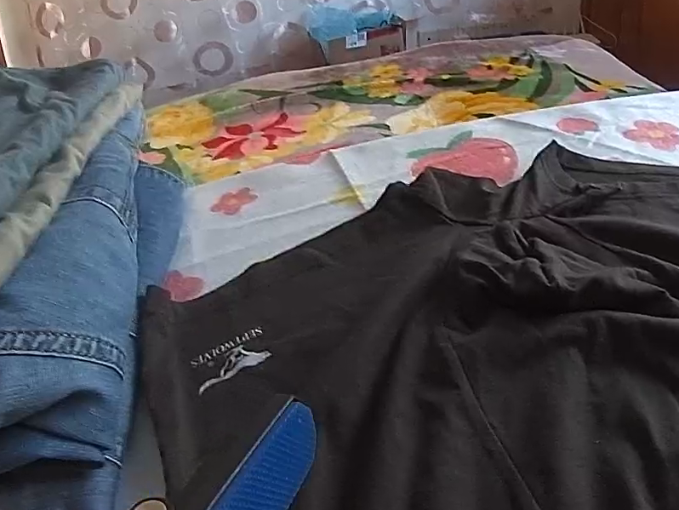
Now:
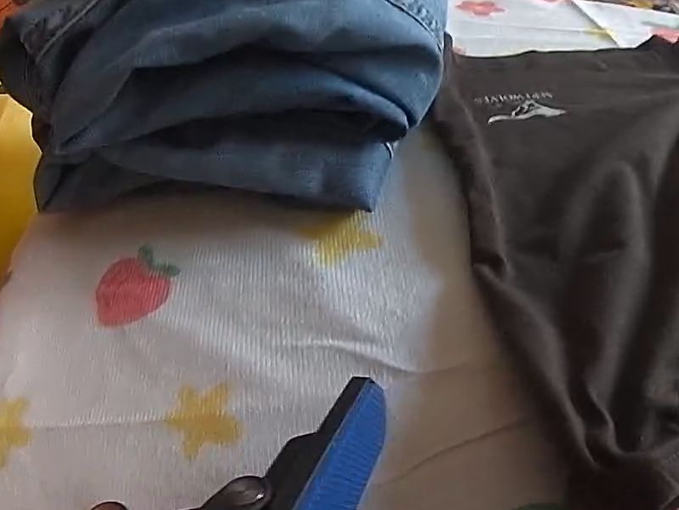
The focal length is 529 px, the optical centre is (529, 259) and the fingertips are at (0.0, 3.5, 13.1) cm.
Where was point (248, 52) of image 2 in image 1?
out of view
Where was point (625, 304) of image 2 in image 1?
out of view
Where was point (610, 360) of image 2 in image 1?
out of view
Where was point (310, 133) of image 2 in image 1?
[44, 474]
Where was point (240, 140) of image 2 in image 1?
[3, 490]
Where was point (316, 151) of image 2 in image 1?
[53, 489]
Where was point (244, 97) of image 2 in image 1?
out of view
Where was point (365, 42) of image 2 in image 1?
[30, 410]
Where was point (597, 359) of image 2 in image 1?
out of view
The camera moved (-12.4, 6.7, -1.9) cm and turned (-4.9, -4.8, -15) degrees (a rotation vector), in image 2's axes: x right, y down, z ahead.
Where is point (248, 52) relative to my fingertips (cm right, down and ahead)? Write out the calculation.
Same point in image 1: out of view, so can't triangulate
Estimated depth: about 14.2 cm
Right of the camera: about -9.0 cm
Down from the camera: about -6.6 cm
Offset = (right, down, depth) - fingertips = (-9.0, -6.6, 14.2) - (0.0, 3.5, 13.1) = (-9.0, -10.1, 1.1) cm
Would the fingertips close on that exact spot? no
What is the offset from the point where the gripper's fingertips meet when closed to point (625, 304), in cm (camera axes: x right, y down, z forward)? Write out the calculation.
Same point in image 1: out of view, so can't triangulate
Estimated depth: about 16.8 cm
Right of the camera = (x - centre x) * depth / focal length = (625 - 529) * 16.8 / 529 = 3.0 cm
Down from the camera = (y - centre y) * depth / focal length = (304 - 259) * 16.8 / 529 = 1.4 cm
Offset = (right, down, depth) - fingertips = (3.0, 1.4, 16.8) - (0.0, 3.5, 13.1) = (3.0, -2.1, 3.7) cm
Would the fingertips close on that exact spot? no
